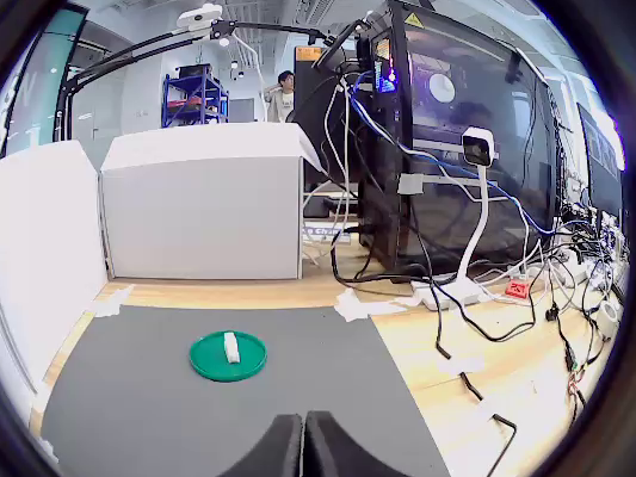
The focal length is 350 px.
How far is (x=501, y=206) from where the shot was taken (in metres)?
0.53

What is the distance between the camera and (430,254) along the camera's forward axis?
53.1 centimetres

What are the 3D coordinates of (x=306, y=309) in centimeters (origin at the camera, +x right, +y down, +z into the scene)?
(-1.5, 9.5, 44.7)

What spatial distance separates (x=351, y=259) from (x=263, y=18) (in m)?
4.78

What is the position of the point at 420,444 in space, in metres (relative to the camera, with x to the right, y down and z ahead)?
(0.090, 0.172, 0.207)

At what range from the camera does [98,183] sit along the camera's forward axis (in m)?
0.43

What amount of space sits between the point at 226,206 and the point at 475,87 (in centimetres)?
46.9

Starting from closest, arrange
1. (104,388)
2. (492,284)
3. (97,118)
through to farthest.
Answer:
(104,388) → (492,284) → (97,118)

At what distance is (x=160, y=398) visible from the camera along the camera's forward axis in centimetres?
25.1

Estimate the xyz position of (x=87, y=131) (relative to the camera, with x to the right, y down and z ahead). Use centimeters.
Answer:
(-291.8, -138.1, 303.7)

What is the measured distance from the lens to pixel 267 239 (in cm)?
51.2

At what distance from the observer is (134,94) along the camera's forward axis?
12.215ft

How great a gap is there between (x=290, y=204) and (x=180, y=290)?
215mm

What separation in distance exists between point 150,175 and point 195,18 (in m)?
0.29

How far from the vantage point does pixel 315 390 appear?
0.29m

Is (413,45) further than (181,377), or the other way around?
(413,45)

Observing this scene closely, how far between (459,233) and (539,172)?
11.05 inches

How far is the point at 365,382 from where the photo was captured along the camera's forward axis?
302 millimetres

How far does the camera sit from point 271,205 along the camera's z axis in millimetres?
493

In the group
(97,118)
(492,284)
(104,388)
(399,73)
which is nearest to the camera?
(104,388)

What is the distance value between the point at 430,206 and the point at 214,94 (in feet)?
14.22

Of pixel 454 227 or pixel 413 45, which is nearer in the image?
pixel 413 45

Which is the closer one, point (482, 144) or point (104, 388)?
point (104, 388)
